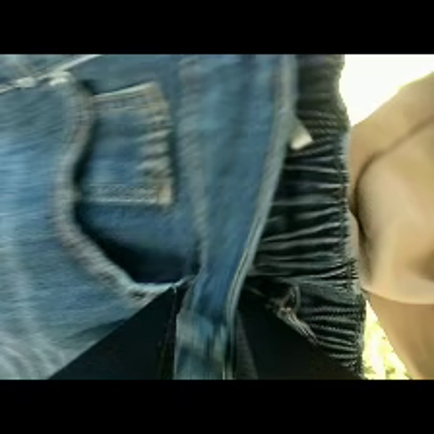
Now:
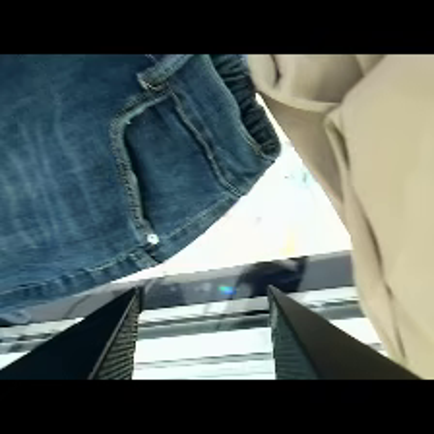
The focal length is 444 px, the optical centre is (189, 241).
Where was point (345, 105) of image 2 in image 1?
out of view
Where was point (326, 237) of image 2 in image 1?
out of view
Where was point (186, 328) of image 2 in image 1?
out of view
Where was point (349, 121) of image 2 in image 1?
out of view
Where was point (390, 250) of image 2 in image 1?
out of view
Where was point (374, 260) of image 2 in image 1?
out of view
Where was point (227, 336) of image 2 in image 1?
out of view
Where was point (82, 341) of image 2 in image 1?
on the gripper
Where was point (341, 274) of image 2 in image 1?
out of view
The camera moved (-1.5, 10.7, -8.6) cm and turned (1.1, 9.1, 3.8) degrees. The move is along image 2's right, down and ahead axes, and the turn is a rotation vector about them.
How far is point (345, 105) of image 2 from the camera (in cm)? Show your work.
Same point in image 1: out of view, so can't triangulate
Estimated depth ≈ 26.5 cm
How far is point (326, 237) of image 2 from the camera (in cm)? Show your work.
Same point in image 1: out of view, so can't triangulate
Estimated depth ≈ 35.3 cm
